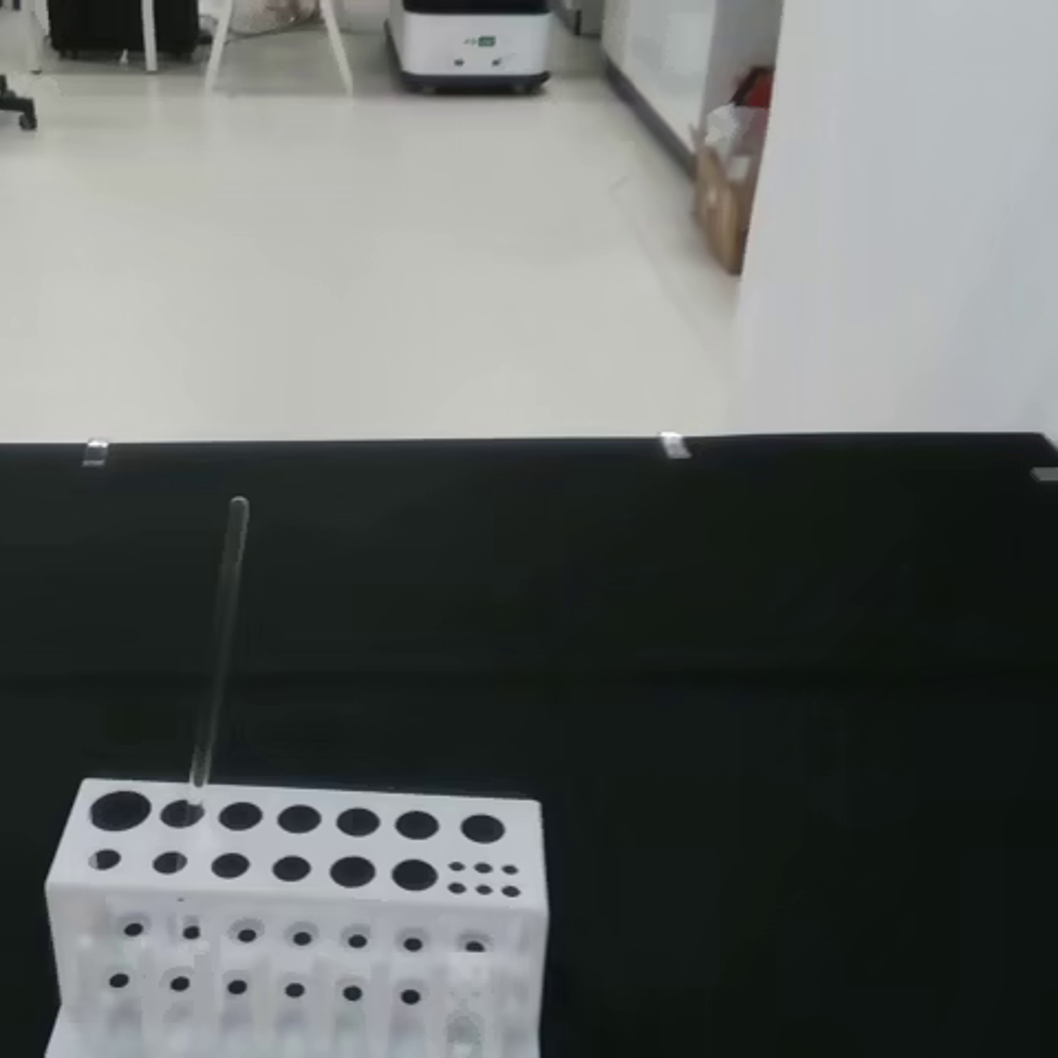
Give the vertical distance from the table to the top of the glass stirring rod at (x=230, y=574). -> Its top is 239 mm up.
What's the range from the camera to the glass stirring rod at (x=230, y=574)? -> Depth: 606 mm.
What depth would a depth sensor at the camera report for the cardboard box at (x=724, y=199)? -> It's 3487 mm away.
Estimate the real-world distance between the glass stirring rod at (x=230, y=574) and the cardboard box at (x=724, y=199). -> Around 3172 mm, point to point.
